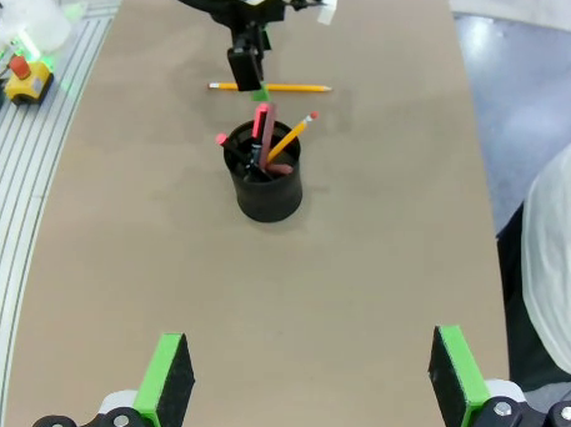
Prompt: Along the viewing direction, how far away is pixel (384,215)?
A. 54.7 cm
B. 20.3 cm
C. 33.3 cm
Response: A

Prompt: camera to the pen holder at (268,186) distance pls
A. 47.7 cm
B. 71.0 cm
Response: A

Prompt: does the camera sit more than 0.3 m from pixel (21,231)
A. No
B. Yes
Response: B

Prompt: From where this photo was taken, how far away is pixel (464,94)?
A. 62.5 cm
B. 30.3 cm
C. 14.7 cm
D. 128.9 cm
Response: A

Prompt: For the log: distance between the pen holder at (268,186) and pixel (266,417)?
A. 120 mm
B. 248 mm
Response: B

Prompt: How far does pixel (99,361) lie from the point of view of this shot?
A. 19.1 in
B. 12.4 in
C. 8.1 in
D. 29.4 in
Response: A

